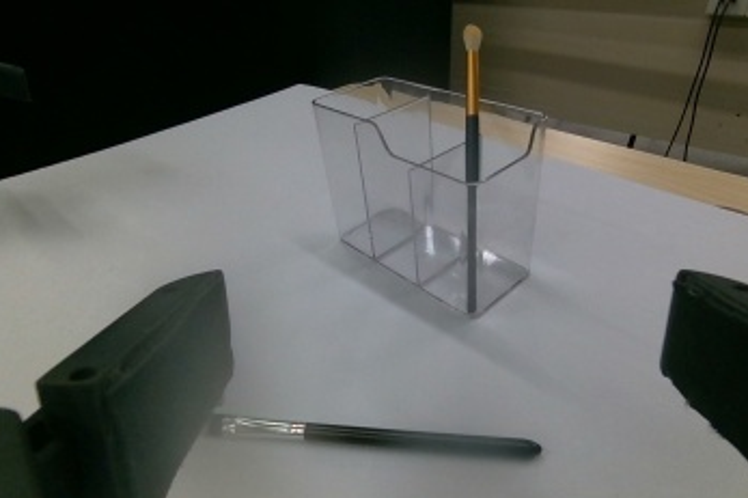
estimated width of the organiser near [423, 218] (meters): 0.128
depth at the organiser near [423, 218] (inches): 9.7
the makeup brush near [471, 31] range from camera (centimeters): 25.0
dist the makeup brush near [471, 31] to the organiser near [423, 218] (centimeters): 10.4
